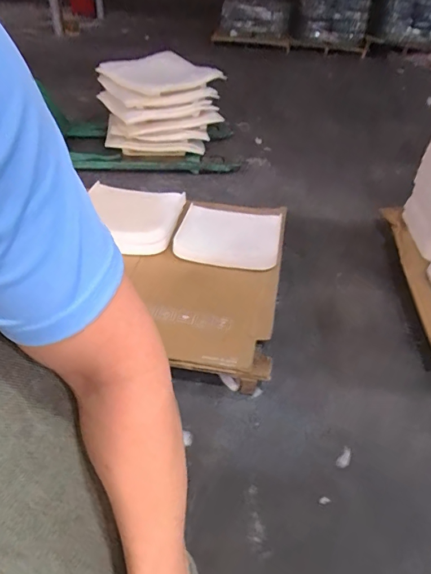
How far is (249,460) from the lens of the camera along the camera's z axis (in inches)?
52.09

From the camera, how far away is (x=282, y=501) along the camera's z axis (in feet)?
3.997

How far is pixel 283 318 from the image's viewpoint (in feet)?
6.039

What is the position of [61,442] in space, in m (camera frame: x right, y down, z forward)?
(-0.131, 0.133, 0.362)

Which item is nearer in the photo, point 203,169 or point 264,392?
point 264,392

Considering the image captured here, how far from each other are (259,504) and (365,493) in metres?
0.319

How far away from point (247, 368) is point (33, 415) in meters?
1.147

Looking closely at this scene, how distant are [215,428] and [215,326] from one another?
1.225 feet

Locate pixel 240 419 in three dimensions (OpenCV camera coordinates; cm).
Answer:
(8.3, 44.7, 143.5)

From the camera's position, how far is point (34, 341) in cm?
28.0

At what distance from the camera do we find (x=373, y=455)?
133.9 cm

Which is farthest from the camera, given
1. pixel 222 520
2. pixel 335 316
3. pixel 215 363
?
pixel 335 316

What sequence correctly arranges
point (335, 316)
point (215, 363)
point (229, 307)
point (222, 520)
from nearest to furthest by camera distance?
point (222, 520) < point (215, 363) < point (229, 307) < point (335, 316)

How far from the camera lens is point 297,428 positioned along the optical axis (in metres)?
1.412

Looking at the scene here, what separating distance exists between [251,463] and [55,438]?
107.5 cm

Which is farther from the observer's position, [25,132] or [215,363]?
[215,363]

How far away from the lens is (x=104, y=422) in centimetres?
33.4

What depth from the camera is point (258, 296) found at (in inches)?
66.63

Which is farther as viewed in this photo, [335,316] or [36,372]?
[335,316]

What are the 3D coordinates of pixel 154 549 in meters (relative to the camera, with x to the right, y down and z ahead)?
(-0.051, 0.219, 0.354)

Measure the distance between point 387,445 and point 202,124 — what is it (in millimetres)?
2177

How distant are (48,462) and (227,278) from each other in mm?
1453

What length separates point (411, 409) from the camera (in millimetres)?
1506
